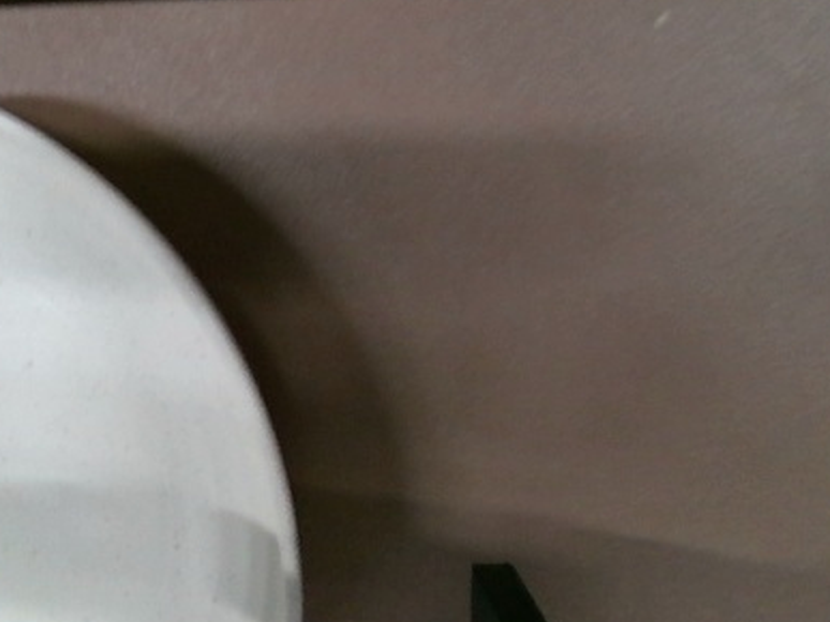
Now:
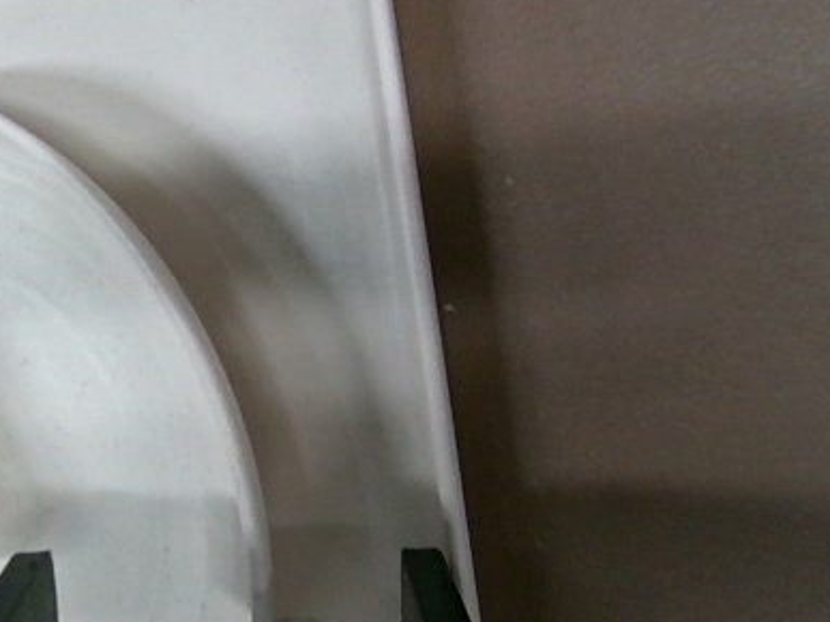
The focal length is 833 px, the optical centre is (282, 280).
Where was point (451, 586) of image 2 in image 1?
on the gripper
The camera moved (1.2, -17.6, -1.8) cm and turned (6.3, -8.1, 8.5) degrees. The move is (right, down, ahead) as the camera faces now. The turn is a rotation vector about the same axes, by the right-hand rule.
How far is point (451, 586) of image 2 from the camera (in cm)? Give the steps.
Match in image 1: it moves with the camera, so can't triangulate
Depth by eye ≈ 13.7 cm
